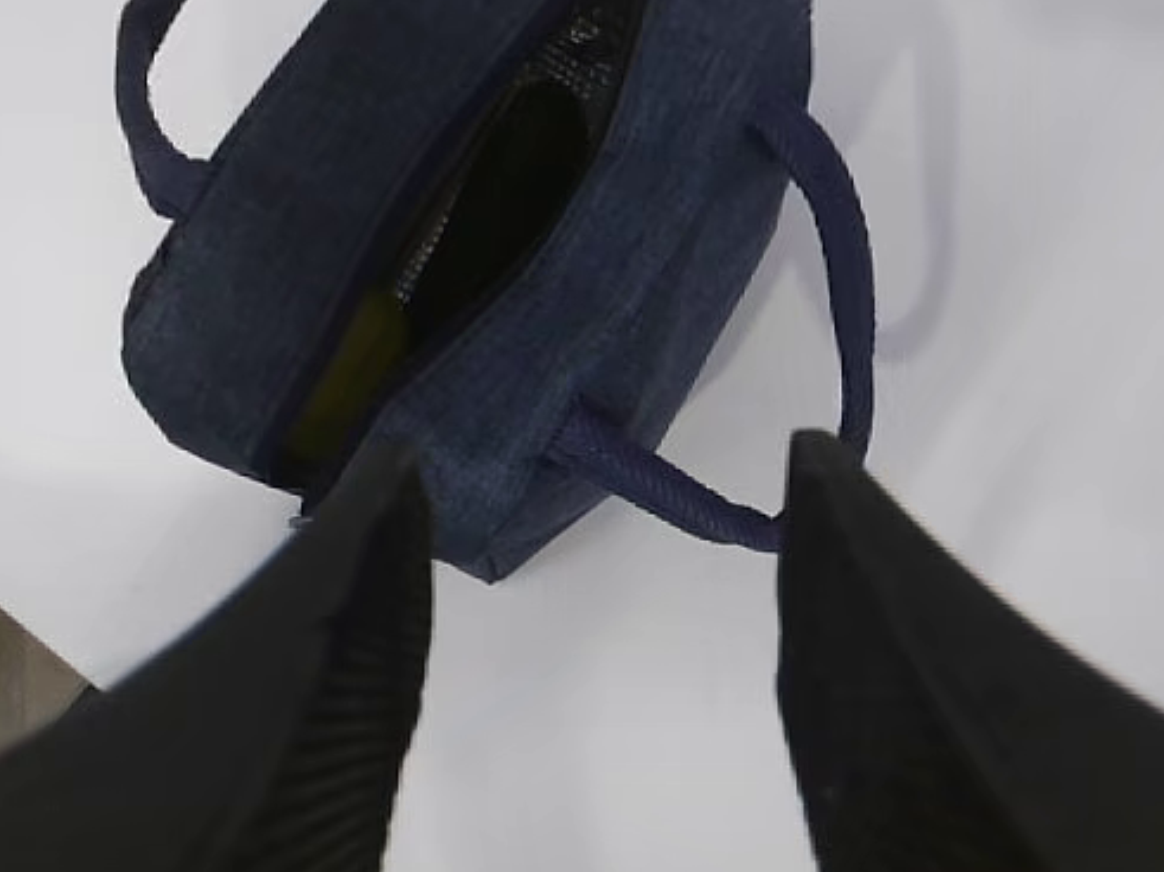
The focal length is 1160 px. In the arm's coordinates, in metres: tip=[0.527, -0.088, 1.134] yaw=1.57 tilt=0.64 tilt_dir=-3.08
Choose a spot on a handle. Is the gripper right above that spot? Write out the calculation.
Handle: at (591, 444)
Spot straight below the gripper: (629, 514)
Error right in the image ≈ -0.009 m
Error up in the image ≈ 0.019 m
Image right, in the arm's axes = (cos(yaw), sin(yaw)) = (cos(1.57), sin(1.57)) = (0.001, 1.000)
Image up, in the arm's axes = (-sin(yaw), cos(yaw)) = (-1.000, 0.001)
Move = error right × image right + error up × image up = -0.009 × (0.001, 1.000) + 0.019 × (-1.000, 0.001) = (-0.019, -0.009) m
Target = tip + move = (0.527, -0.088) + (-0.019, -0.009) = (0.508, -0.097) m
Length of the move = √((-0.019)² + (-0.009)²) = 0.021 m
Lined up (within 0.02 m)? 0.021 ≥ 0.02, so no
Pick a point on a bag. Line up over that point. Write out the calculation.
Bag: at (501, 69)
Spot straight below the gripper: (629, 514)
Error right in the image ≈ -0.032 m
Error up in the image ≈ 0.121 m
Image right, in the arm's axes = (cos(yaw), sin(yaw)) = (cos(1.57), sin(1.57)) = (0.001, 1.000)
Image up, in the arm's axes = (-sin(yaw), cos(yaw)) = (-1.000, 0.001)
Move = error right × image right + error up × image up = -0.032 × (0.001, 1.000) + 0.121 × (-1.000, 0.001) = (-0.121, -0.032) m
Target = tip + move = (0.527, -0.088) + (-0.121, -0.032) = (0.406, -0.120) m
Length of the move = √((-0.121)² + (-0.032)²) = 0.125 m
Already lined up (within 0.02 m)? 0.125 ≥ 0.02, so no
